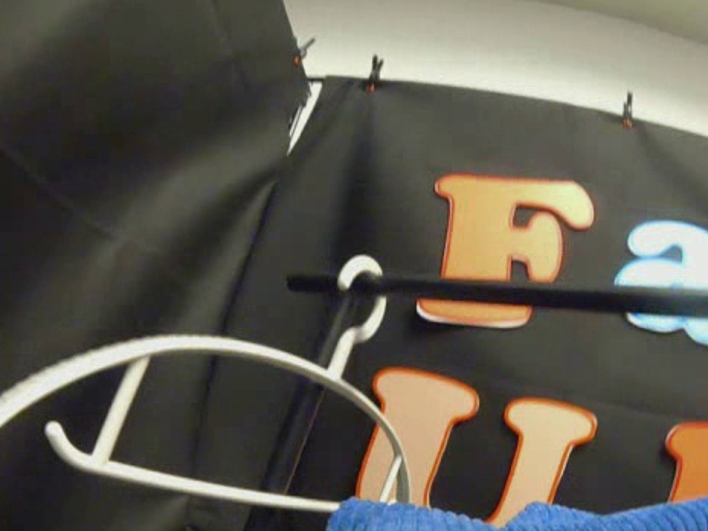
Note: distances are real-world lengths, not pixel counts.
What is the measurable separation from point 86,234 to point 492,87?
0.88 metres

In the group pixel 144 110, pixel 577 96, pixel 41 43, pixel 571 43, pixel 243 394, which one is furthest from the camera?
pixel 571 43

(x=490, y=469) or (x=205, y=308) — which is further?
(x=205, y=308)

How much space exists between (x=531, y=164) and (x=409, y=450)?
598mm

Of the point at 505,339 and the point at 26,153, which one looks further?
the point at 505,339

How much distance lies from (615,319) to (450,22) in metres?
1.58

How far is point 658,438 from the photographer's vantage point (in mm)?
541

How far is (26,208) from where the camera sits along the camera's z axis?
1.414 ft

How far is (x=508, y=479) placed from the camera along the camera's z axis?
56.3 centimetres

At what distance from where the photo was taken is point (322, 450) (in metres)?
0.67

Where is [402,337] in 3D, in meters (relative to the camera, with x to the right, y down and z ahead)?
(0.070, 0.120, 0.703)

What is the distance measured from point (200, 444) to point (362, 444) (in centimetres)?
26.8

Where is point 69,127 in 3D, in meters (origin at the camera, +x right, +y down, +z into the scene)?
(-0.318, -0.180, 0.461)

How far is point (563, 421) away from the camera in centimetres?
58.4

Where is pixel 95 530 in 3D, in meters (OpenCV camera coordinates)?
(-0.362, 0.400, 0.507)

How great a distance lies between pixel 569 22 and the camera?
1.68 meters

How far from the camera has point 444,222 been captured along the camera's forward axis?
800mm

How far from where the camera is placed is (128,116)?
548 millimetres

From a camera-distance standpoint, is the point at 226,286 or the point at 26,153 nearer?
the point at 26,153

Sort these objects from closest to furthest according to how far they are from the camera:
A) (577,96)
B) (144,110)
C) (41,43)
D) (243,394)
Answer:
(41,43) → (144,110) → (243,394) → (577,96)

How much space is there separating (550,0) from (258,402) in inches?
86.19

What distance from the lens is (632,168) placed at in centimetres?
78.8

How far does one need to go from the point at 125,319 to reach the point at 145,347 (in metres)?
0.47
